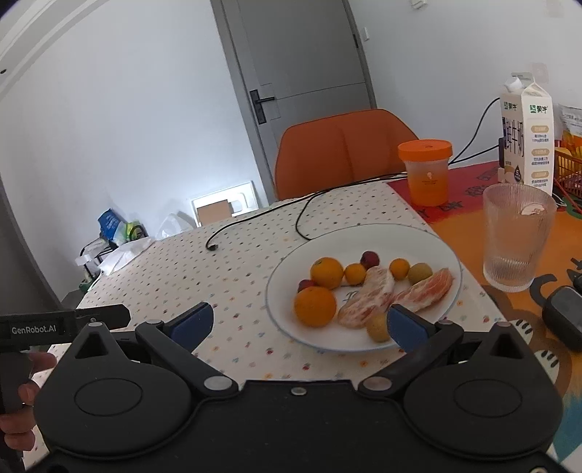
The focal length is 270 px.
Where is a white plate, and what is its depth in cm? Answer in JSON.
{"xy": [391, 240], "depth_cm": 33.4}
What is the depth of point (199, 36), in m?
1.34
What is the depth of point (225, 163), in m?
1.76
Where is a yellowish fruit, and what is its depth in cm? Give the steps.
Pixel: (314, 304)
Endpoints: (294, 307), (336, 307)
Size in pixels = 336 - 294 = 42 px
Real size ≈ 4.1 cm
Distance from the camera = focal length · real size / size in pixels = 270 · 4.1 / 42 = 26.4 cm
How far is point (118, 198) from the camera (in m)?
1.77
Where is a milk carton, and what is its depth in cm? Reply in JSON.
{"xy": [522, 146], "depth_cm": 28.5}
